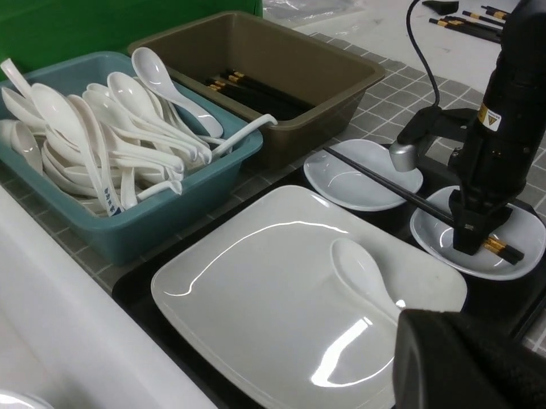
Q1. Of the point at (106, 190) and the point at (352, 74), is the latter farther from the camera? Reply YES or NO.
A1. YES.

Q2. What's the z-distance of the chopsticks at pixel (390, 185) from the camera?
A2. Close to 59.6 centimetres.

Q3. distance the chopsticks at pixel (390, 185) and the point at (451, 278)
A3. Somewhere around 13.3 centimetres.

